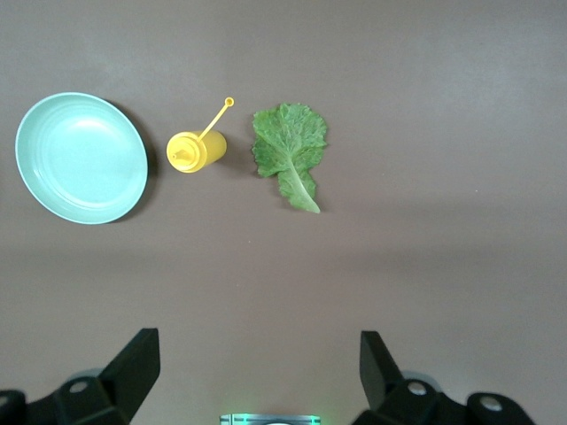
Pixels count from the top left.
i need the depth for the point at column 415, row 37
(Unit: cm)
49
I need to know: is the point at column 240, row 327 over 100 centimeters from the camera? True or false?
false
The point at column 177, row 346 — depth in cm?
62
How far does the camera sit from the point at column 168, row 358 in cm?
63
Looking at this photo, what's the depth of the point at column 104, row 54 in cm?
50
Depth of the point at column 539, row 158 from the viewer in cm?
53
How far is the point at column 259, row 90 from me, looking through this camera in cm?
52
